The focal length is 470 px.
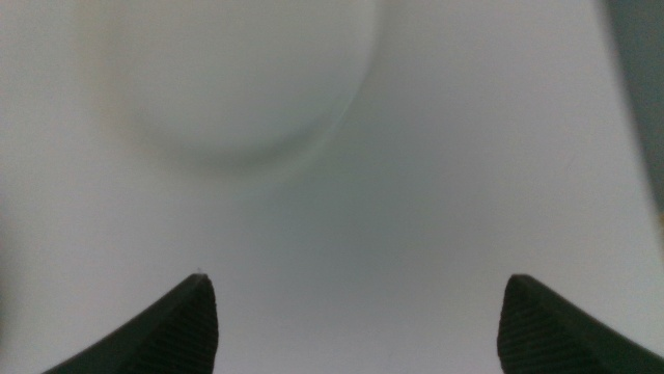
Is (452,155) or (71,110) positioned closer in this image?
(452,155)

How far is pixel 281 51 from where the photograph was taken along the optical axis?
0.932 feet

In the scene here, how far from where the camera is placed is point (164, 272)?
0.297 m

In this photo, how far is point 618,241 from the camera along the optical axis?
0.845 ft

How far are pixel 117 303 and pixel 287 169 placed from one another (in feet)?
0.459

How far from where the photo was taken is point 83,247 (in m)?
0.305

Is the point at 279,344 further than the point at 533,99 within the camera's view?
Yes

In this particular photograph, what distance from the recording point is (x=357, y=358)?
27.9 centimetres

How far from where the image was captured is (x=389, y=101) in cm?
27.7

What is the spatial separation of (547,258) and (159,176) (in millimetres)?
236

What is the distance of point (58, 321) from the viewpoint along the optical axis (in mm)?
307

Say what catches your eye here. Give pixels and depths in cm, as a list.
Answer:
- blurred white bowl (228, 83): 28.9 cm

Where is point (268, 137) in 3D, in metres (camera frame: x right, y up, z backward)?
(-0.035, 0.032, -0.286)

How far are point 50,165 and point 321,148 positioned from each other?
18.1 centimetres

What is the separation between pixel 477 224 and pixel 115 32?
0.254 meters

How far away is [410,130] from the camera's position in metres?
0.275

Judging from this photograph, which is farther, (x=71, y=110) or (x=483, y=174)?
(x=71, y=110)

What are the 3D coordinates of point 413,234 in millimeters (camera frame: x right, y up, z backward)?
(52, -26, -274)
